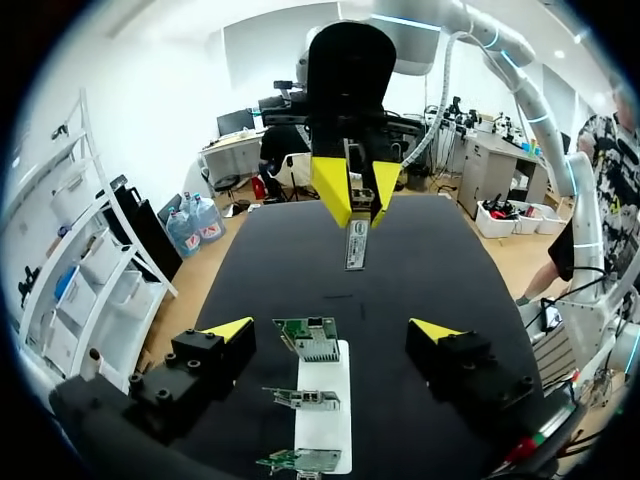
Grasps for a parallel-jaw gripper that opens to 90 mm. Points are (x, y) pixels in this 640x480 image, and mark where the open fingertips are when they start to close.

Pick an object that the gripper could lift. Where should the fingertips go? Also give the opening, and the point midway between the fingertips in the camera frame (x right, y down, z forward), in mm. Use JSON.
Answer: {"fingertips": [[301, 383], [301, 413]], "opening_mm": 34, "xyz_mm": [-29, 155, 169]}

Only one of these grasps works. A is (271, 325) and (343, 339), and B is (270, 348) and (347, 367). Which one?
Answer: A

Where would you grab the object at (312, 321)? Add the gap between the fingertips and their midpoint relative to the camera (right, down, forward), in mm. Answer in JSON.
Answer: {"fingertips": [[272, 328], [343, 332]], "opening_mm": 82, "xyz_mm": [-26, 96, 219]}

